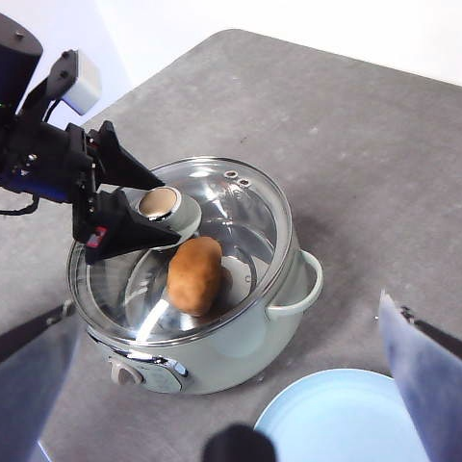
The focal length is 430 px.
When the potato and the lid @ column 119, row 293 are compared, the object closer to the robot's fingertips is the potato.
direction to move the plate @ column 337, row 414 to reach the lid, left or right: left
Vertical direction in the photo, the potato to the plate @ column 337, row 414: down.
